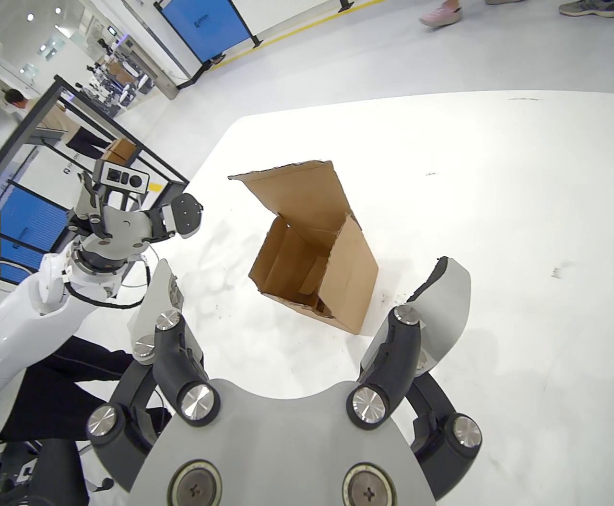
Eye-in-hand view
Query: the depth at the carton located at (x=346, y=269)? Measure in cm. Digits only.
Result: 19.6
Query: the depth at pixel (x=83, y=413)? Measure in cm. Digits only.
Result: 70.5
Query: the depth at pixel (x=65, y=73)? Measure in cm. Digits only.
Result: 370.0
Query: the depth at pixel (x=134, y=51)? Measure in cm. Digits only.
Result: 319.0
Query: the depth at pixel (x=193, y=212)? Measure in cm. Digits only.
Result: 30.5
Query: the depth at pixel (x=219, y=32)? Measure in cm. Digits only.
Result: 293.3
